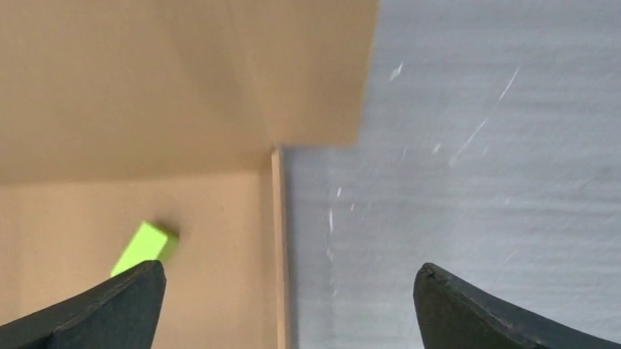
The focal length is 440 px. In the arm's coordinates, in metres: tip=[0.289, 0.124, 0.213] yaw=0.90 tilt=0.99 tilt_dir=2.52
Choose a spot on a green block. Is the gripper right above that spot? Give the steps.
Green block: at (152, 244)
Where the gripper would land: (307, 271)
Gap right in the picture ≈ -0.119 m
Gap up in the picture ≈ 0.021 m
Picture right, in the arm's axes = (cos(yaw), sin(yaw)) = (cos(0.90), sin(0.90)) = (0.622, 0.783)
Picture up, in the arm's axes = (-sin(yaw), cos(yaw)) = (-0.783, 0.622)
Move = gap right × picture right + gap up × picture up = -0.119 × (0.622, 0.783) + 0.021 × (-0.783, 0.622) = (-0.090, -0.080) m
New position = tip + move = (0.289, 0.124) + (-0.090, -0.080) = (0.199, 0.044) m
Distance to move = √((-0.090)² + (-0.080)²) = 0.120 m
Lined up (within 0.02 m)? 0.120 ≥ 0.02, so no
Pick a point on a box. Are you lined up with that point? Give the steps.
Box: at (96, 99)
Where the gripper would land: (307, 271)
Gap right in the picture ≈ -0.107 m
Gap up in the picture ≈ 0.090 m
Picture right, in the arm's axes = (cos(yaw), sin(yaw)) = (cos(0.90), sin(0.90)) = (0.622, 0.783)
Picture up, in the arm's axes = (-sin(yaw), cos(yaw)) = (-0.783, 0.622)
Move = gap right × picture right + gap up × picture up = -0.107 × (0.622, 0.783) + 0.090 × (-0.783, 0.622) = (-0.137, -0.028) m
New position = tip + move = (0.289, 0.124) + (-0.137, -0.028) = (0.152, 0.096) m
Distance to move = √((-0.137)² + (-0.028)²) = 0.140 m
Lined up (within 0.02 m)? 0.140 ≥ 0.02, so no
